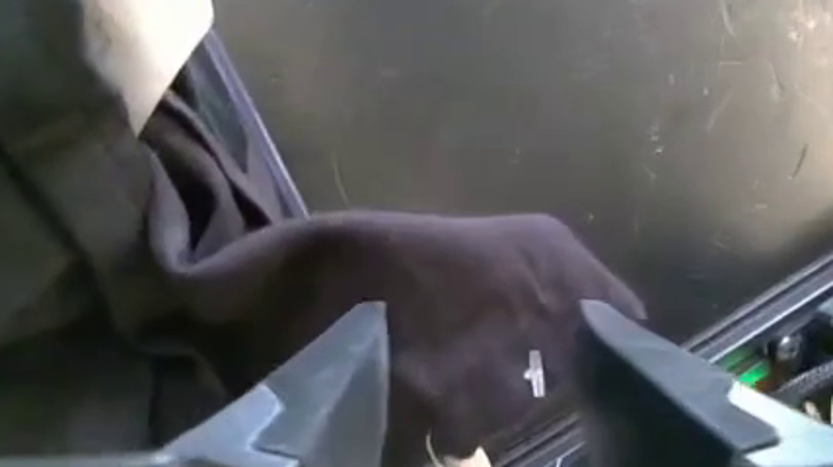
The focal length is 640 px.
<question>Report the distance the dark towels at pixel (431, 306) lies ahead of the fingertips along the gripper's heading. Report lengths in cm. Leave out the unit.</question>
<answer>1.7</answer>
